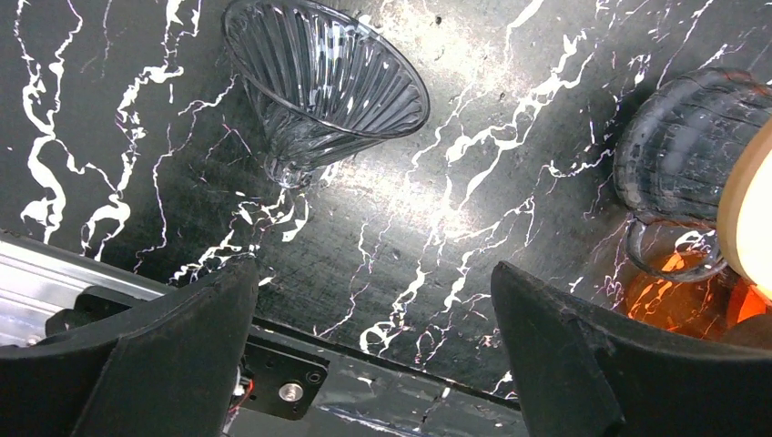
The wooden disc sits 18.6 cm from the gripper's fingertips.
